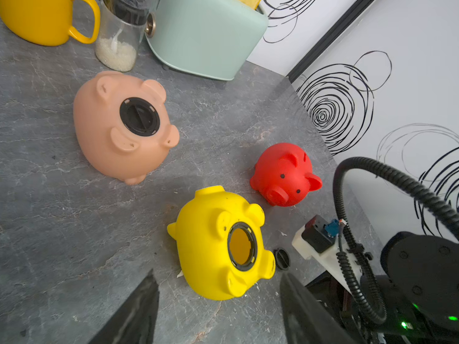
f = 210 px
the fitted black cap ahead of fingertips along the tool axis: 16.1 cm
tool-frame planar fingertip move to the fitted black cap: 8.6 cm to the left, then 2.8 cm up
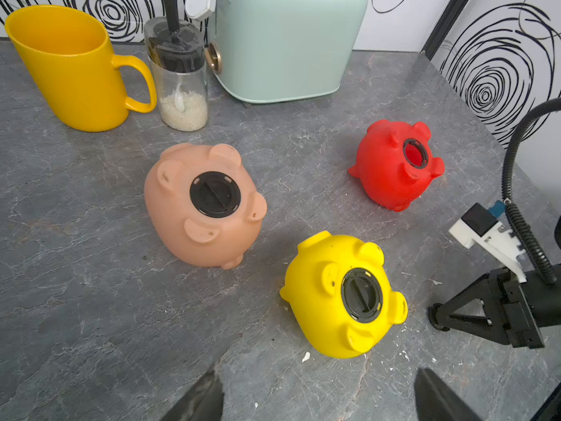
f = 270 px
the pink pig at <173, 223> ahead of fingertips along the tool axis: 14.6 cm
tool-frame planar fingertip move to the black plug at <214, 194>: 9.4 cm to the left, then 0.3 cm up
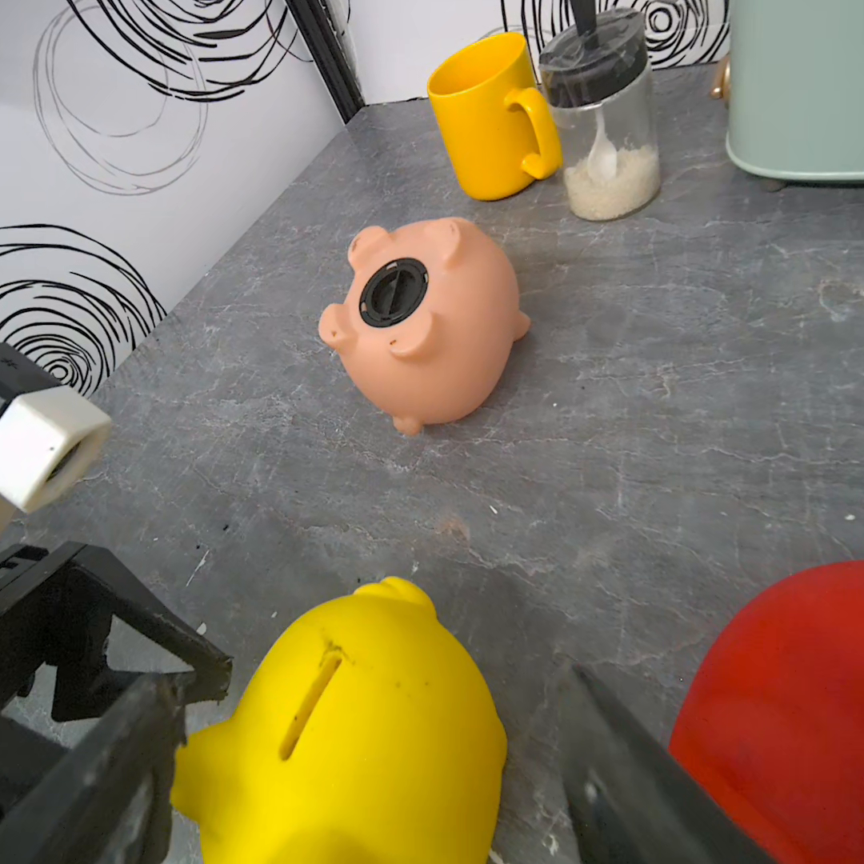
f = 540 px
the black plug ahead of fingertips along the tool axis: 23.6 cm
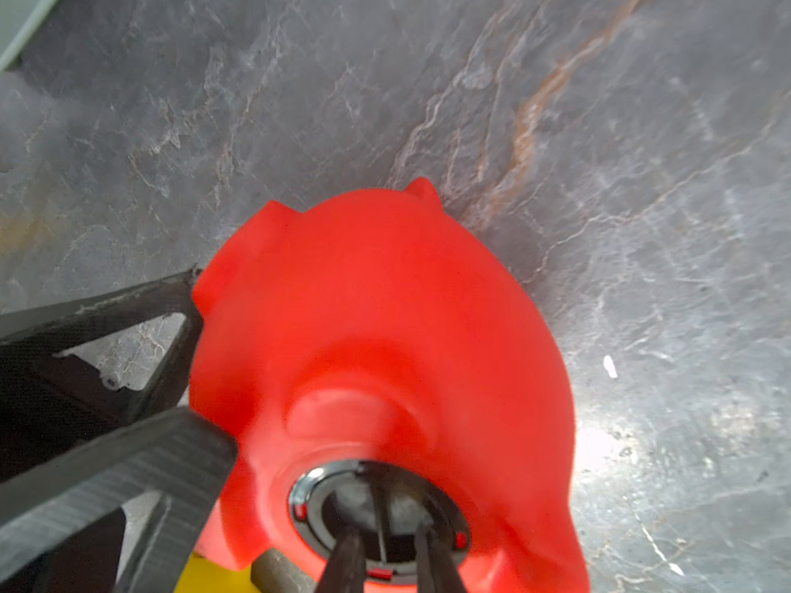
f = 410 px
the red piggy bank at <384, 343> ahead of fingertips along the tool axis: 1.1 cm
